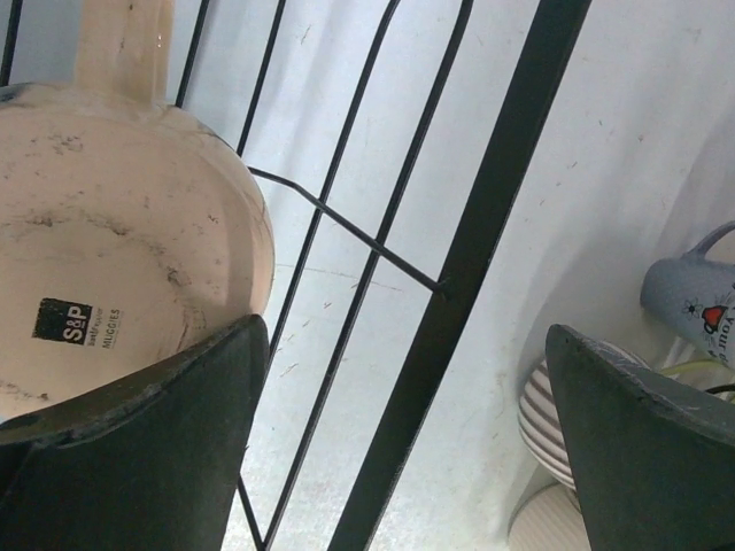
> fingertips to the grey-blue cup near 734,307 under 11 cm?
No.
